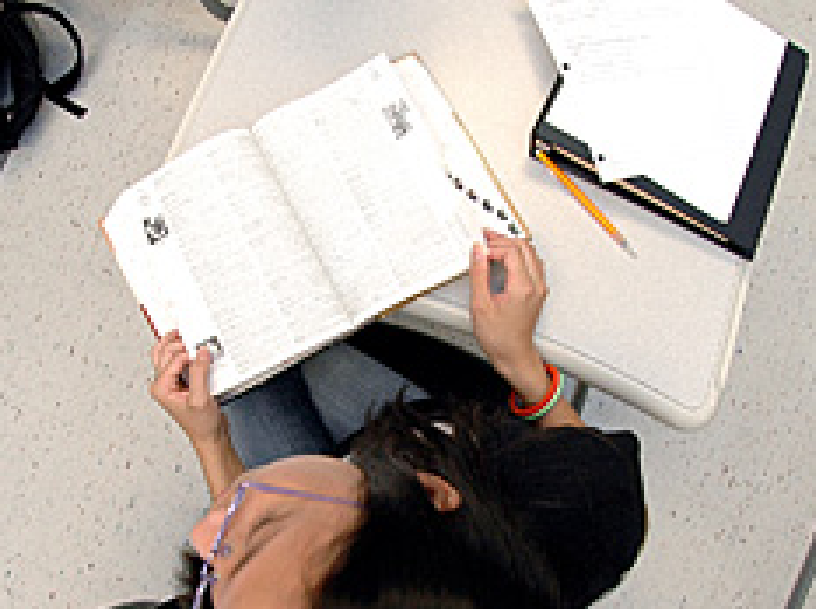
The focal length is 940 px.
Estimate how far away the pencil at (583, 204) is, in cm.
109.6
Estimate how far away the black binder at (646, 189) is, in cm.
107.7
